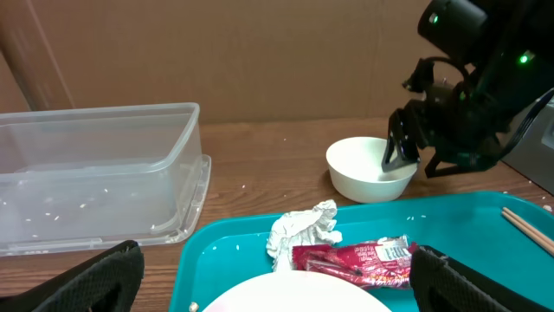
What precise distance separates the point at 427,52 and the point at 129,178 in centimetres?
56.7

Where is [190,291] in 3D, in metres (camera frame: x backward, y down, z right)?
(-0.265, 0.127, -0.083)

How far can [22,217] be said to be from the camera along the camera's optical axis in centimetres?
30.4

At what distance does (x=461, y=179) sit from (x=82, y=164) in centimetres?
60.0

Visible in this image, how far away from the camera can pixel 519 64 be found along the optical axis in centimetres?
21.7

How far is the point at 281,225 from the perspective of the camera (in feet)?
0.977

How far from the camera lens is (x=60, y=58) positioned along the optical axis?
547 mm

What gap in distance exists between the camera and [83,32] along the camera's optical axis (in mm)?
524

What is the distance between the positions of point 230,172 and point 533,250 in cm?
38.7

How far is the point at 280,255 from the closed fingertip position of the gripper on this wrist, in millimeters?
190

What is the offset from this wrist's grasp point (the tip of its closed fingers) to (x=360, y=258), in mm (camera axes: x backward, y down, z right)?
(-182, 67, 83)

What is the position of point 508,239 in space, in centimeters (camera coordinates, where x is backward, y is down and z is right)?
(-30.6, 9.1, 25.4)

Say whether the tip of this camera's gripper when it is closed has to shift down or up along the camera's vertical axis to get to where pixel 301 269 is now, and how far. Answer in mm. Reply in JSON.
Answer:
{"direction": "down", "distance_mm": 68}

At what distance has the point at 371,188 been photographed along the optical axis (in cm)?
33.9

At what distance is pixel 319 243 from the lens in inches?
11.34

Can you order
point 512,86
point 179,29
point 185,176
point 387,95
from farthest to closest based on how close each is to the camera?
point 387,95 > point 179,29 > point 185,176 > point 512,86

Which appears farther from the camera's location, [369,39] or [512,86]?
[369,39]

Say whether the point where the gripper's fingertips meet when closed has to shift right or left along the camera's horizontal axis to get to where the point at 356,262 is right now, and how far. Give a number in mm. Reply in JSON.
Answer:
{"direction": "right", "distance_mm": 77}

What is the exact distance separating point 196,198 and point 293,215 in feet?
0.497

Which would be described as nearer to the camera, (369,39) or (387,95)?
(369,39)

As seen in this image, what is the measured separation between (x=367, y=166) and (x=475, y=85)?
195 mm

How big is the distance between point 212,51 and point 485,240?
1.710 feet

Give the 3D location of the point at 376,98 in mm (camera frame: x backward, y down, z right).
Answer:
(-597, -125, 210)

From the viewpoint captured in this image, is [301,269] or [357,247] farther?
[357,247]

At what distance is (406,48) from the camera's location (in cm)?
54.6

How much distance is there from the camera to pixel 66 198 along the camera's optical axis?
0.959ft

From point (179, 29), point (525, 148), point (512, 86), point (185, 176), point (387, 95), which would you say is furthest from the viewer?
point (387, 95)
